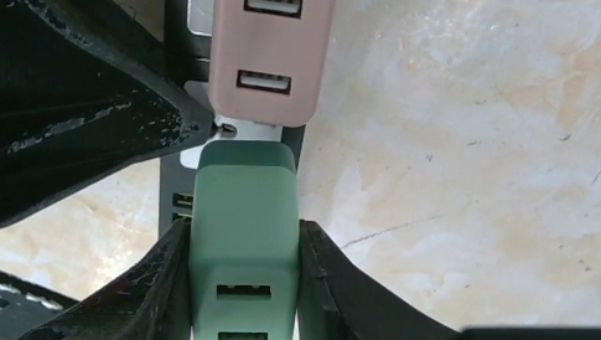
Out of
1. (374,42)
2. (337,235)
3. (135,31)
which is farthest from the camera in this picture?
(337,235)

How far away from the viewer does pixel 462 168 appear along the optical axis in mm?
218

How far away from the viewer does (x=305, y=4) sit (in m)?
0.113

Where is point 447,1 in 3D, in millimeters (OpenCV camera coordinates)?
(50, -57, 183)

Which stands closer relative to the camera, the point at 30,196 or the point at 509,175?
the point at 30,196

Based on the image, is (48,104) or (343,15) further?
(343,15)

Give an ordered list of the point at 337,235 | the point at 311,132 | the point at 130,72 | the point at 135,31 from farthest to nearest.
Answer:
the point at 337,235, the point at 311,132, the point at 135,31, the point at 130,72

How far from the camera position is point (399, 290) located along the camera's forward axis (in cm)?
25.7

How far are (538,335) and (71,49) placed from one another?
115 millimetres

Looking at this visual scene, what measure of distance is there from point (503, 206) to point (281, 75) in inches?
5.58

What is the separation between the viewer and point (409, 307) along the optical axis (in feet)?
0.285

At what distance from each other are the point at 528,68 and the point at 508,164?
0.040 metres

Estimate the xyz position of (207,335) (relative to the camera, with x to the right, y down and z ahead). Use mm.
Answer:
(-22, 38, 125)

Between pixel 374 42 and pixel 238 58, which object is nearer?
pixel 238 58

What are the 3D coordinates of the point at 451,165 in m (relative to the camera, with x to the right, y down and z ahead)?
(0.060, -0.002, 0.218)

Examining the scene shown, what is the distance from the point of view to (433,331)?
0.075 m

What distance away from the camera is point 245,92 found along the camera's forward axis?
12.3 cm

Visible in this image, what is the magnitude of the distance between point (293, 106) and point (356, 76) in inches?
3.13

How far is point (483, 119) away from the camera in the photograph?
0.206 metres

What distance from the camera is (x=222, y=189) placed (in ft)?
0.429

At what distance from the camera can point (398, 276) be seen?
0.252 meters

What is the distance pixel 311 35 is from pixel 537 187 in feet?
0.475

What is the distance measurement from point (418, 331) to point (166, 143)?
107 mm
